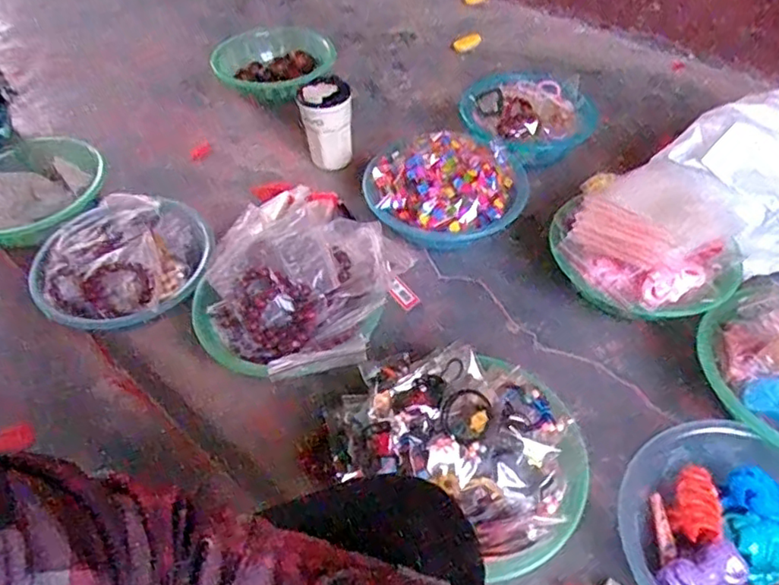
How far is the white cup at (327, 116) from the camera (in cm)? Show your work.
Opposite edges: (318, 77), (343, 168)
Actual size ≈ 16.0 cm
Size in pixels = √((343 − 318)² + (168 − 77)²) = 94 px
Focal length ≈ 600 px
Distance = focal length × actual size / size in pixels = 600 × 16.0 / 94 = 102.1 cm
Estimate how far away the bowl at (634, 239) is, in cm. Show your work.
Opposite edges: (549, 241), (735, 241)
Actual size ≈ 24.5 cm
Size in pixels = 735 − 549 = 186 px
Distance = focal length × actual size / size in pixels = 600 × 24.5 / 186 = 79.0 cm
